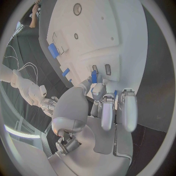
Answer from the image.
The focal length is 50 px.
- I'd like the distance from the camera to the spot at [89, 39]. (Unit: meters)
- 0.084 m
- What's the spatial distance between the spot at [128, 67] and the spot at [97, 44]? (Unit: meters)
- 0.073 m
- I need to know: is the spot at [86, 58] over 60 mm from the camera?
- yes
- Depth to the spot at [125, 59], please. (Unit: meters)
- 0.073 m
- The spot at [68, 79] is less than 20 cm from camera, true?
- no
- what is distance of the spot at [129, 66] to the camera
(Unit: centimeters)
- 7.5 cm
